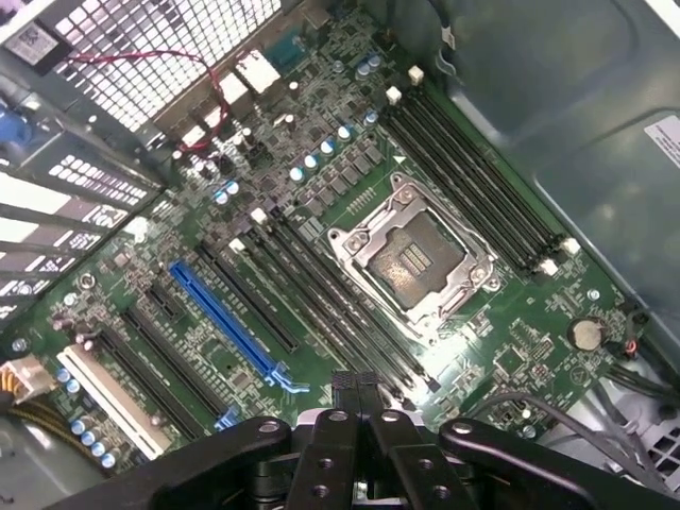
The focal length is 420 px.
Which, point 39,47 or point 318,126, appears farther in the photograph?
point 318,126

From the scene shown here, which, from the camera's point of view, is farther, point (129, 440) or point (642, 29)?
point (129, 440)

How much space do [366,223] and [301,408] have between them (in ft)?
0.414

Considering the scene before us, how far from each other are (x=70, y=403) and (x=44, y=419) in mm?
15

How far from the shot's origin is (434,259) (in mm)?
274

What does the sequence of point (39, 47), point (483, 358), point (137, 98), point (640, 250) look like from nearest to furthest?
point (39, 47)
point (137, 98)
point (640, 250)
point (483, 358)

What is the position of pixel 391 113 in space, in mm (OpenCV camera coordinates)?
(33, -94, 266)

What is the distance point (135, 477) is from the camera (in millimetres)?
78

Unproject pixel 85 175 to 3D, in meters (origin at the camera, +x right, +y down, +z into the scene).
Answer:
(-0.119, -0.040, 0.195)

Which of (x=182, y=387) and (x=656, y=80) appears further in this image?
(x=182, y=387)

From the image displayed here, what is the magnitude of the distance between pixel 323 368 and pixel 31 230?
6.97 inches

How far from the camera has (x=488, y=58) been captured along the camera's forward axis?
0.229m

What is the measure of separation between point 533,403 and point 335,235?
0.521 feet

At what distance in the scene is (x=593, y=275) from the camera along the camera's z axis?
28.3 cm

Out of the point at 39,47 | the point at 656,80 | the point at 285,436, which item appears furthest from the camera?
the point at 656,80

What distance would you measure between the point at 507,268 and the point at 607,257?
0.213 ft

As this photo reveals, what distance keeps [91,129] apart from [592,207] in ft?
0.907

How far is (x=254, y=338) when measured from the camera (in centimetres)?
26.8

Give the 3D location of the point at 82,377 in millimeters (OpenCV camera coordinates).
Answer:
(-154, 71, 248)

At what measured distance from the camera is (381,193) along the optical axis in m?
0.277

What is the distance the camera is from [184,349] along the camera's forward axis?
0.266 metres

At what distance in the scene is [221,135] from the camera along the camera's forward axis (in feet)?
0.894

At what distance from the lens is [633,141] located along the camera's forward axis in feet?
0.621
